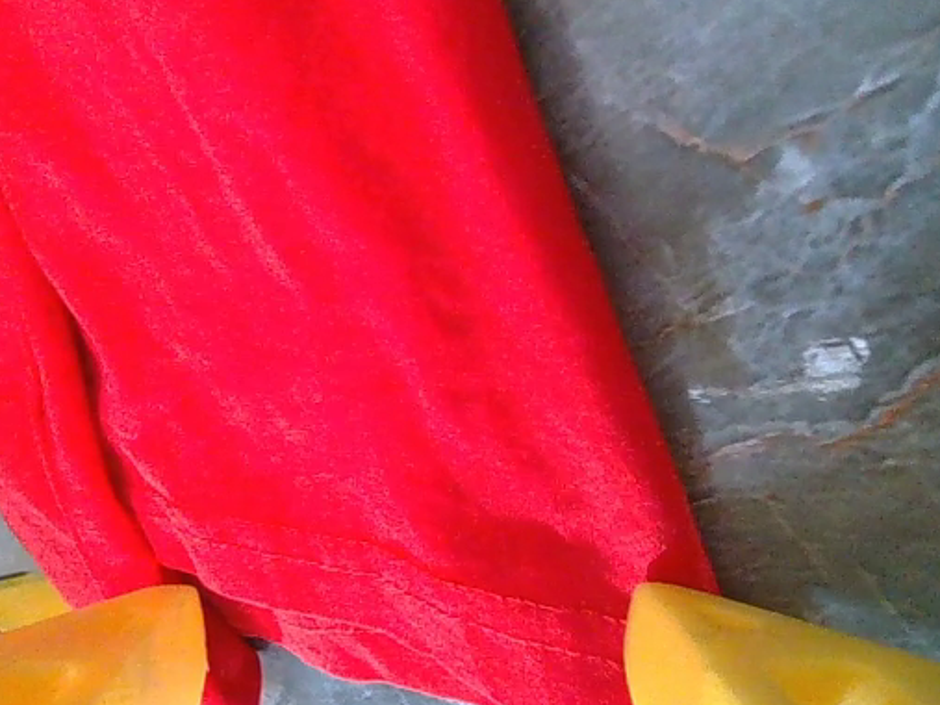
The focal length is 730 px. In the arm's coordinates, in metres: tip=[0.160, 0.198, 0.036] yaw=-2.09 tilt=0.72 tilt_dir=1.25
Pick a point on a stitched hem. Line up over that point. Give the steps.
Stitched hem: pixel (423, 592)
Where the gripper would land: (489, 541)
Offset right in the image ≈ -0.009 m
Offset up in the image ≈ -0.017 m
Image right, in the arm's axes = (cos(yaw), sin(yaw)) = (cos(-2.09), sin(-2.09)) = (-0.496, -0.868)
Image up, in the arm's axes = (-sin(yaw), cos(yaw)) = (0.868, -0.496)
Move = offset right × image right + offset up × image up = -0.009 × (-0.496, -0.868) + (-0.017) × (0.868, -0.496) = (-0.010, 0.016) m
Goal = tip + move = (0.160, 0.198) + (-0.010, 0.016) = (0.150, 0.214) m
Length of the move = √((-0.010)² + 0.016²) = 0.019 m
Lined up already (within 0.02 m)? 0.019 < 0.02, so yes
